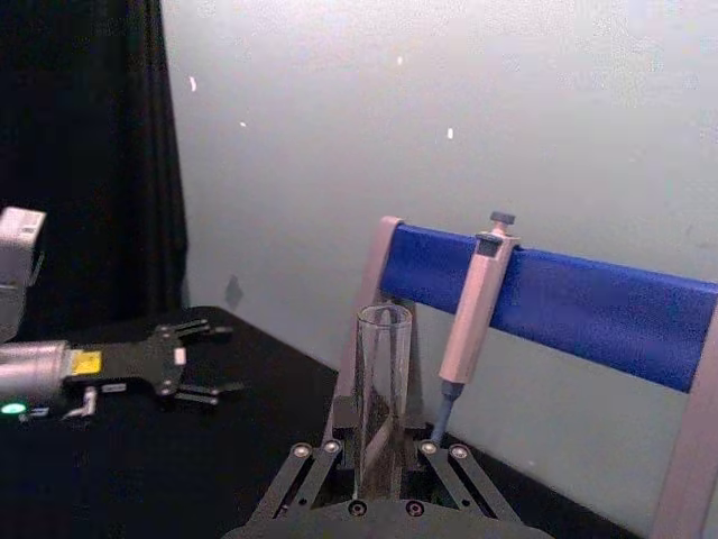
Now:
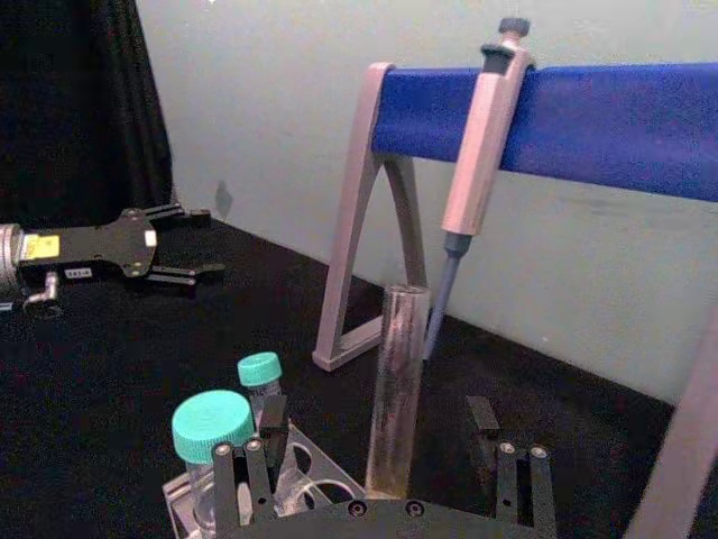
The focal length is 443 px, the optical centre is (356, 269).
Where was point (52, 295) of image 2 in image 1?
[90, 411]
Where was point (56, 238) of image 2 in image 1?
[98, 354]
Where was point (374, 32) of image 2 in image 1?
[385, 175]
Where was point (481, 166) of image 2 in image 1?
[474, 328]
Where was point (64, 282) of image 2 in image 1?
[100, 396]
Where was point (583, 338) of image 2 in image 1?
[566, 466]
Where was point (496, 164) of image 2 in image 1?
[486, 325]
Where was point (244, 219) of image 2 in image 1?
[251, 314]
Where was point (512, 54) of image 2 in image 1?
[500, 242]
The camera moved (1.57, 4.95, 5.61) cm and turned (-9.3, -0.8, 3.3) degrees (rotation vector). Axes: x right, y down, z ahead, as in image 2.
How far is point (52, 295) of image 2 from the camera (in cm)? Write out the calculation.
Same point in image 1: (90, 411)
Lens distortion: small
Corrected for the turn = (90, 411) rotated by (9.3, 0.8, -3.3) degrees = (115, 348)
Parallax in x = 115 - 52 = 63 px
Pixels from centre = 115 - 356 = -241 px
Depth = (focal length * move right - pixels from centre * move ahead) / parallax = (443 * 1.57 - (-241) * 5.61) / 63 = (695.51 - (-1352.01)) / 63 = 2047.52 / 63 = 32.5 cm
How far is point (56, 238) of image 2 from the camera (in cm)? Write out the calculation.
Same point in image 1: (98, 354)
Lens distortion: small
Corrected for the turn = (98, 354) rotated by (9.3, 0.8, -3.3) degrees = (114, 295)
Parallax in x = 114 - 56 = 58 px
Pixels from centre = 114 - 356 = -242 px
Depth = (focal length * move right - pixels from centre * move ahead) / parallax = (443 * 1.57 - (-242) * 5.61) / 58 = (695.51 - (-1357.62)) / 58 = 2053.13 / 58 = 35.4 cm
